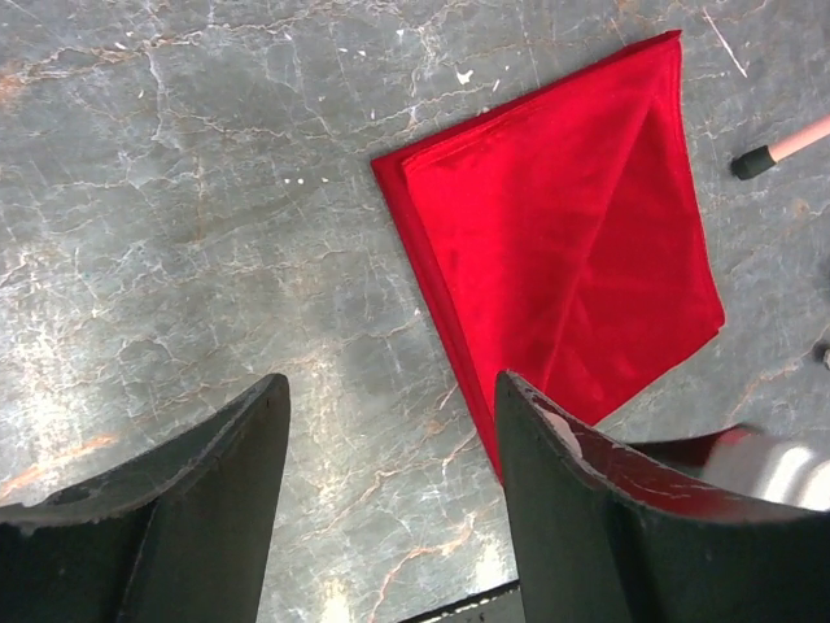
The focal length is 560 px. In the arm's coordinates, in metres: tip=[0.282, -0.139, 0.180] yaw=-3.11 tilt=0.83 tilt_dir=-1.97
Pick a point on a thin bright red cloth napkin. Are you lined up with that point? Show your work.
Thin bright red cloth napkin: at (542, 200)
Spot straight below the gripper: (261, 307)
Error right in the image ≈ 0.181 m
Error up in the image ≈ 0.059 m
Image right, in the arm's axes = (cos(yaw), sin(yaw)) = (cos(-3.11), sin(-3.11)) = (-1.000, -0.032)
Image up, in the arm's axes = (-sin(yaw), cos(yaw)) = (0.032, -1.000)
Move = error right · image right + error up · image up = 0.181 · (-1.000, -0.032) + 0.059 · (0.032, -1.000) = (-0.179, -0.065) m
Goal = tip + move = (0.282, -0.139) + (-0.179, -0.065) = (0.103, -0.204) m
Distance to move = √((-0.179)² + (-0.065)²) = 0.190 m
Lined up (within 0.02 m)? 0.190 ≥ 0.02, so no
